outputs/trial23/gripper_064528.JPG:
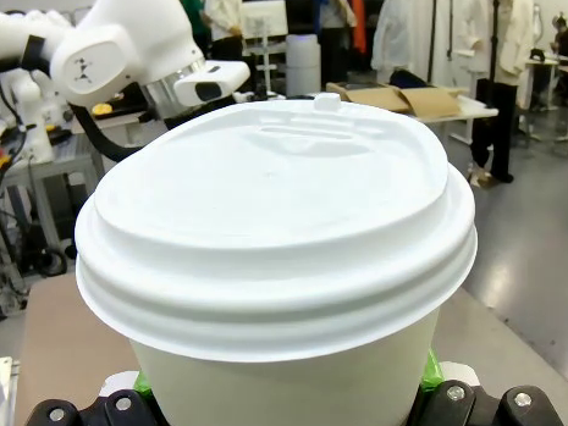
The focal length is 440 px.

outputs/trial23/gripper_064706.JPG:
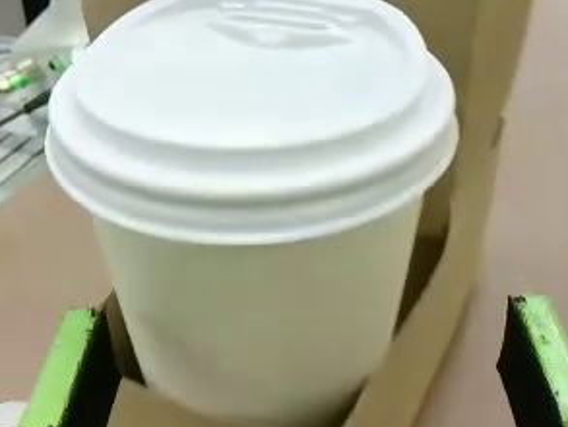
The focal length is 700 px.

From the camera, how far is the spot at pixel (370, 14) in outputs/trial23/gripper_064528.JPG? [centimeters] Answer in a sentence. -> From where the picture was taken, the spot at pixel (370, 14) in outputs/trial23/gripper_064528.JPG is about 663 cm away.
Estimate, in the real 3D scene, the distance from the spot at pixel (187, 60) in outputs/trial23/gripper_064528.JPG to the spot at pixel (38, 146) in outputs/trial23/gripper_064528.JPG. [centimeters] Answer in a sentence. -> Taking depth into account, the spot at pixel (187, 60) in outputs/trial23/gripper_064528.JPG and the spot at pixel (38, 146) in outputs/trial23/gripper_064528.JPG are 179 cm apart.
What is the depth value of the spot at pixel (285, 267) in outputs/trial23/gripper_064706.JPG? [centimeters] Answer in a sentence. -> The depth of the spot at pixel (285, 267) in outputs/trial23/gripper_064706.JPG is 13 cm.
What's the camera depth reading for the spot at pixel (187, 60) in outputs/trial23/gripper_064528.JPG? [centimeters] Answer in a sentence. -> By my estimate, the spot at pixel (187, 60) in outputs/trial23/gripper_064528.JPG is 50 cm from the camera.
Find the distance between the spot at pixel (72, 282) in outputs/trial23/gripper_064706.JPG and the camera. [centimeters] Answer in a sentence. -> The spot at pixel (72, 282) in outputs/trial23/gripper_064706.JPG has a depth from the camera of 35 cm.
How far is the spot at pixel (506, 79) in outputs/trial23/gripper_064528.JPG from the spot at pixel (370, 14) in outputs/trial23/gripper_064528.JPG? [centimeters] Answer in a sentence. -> Measured point to point, the spot at pixel (506, 79) in outputs/trial23/gripper_064528.JPG and the spot at pixel (370, 14) in outputs/trial23/gripper_064528.JPG are 441 cm apart.
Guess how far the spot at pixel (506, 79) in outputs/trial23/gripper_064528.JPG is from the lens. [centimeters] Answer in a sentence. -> By my estimate, the spot at pixel (506, 79) in outputs/trial23/gripper_064528.JPG is 284 cm from the camera.
